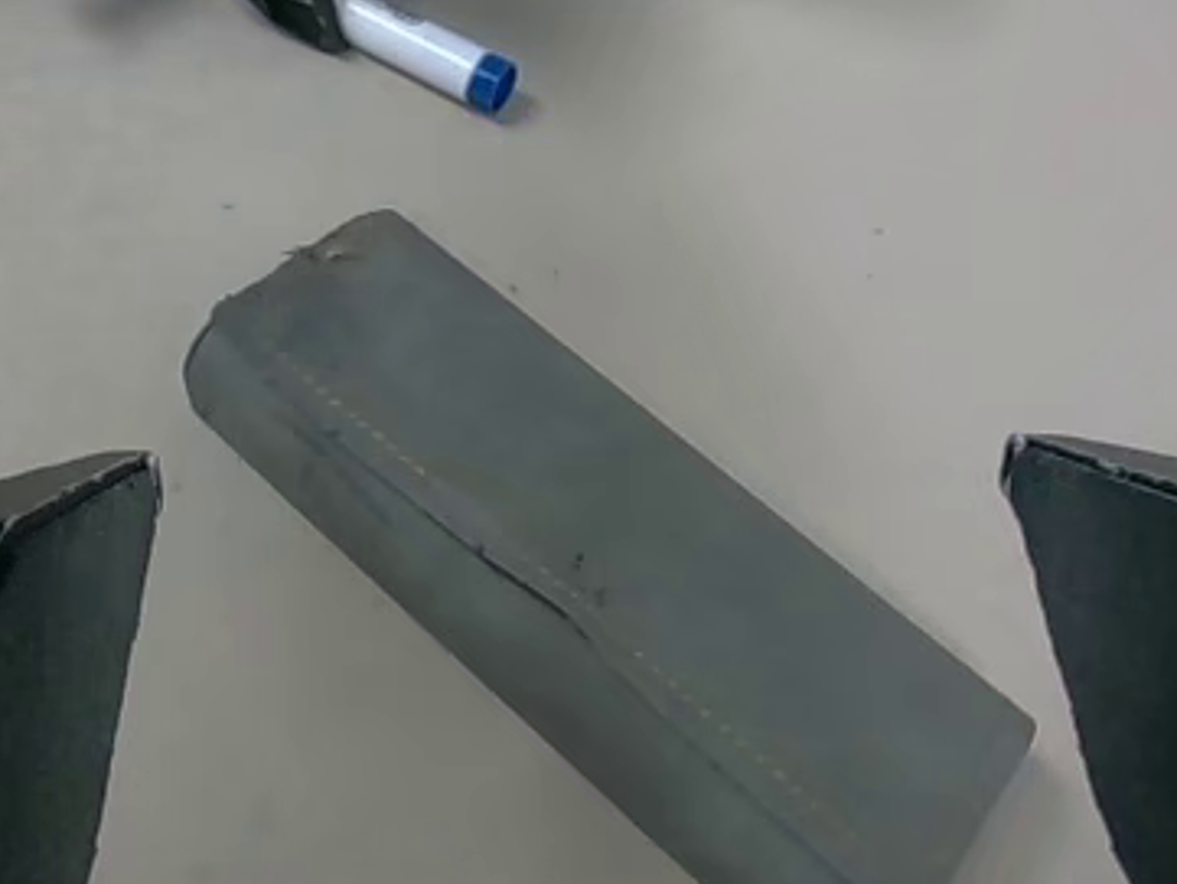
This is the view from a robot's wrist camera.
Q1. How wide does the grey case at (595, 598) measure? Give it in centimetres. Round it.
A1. 6 cm

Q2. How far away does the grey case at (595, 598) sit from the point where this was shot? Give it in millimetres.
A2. 211 mm

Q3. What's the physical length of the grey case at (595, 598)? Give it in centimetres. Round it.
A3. 15 cm

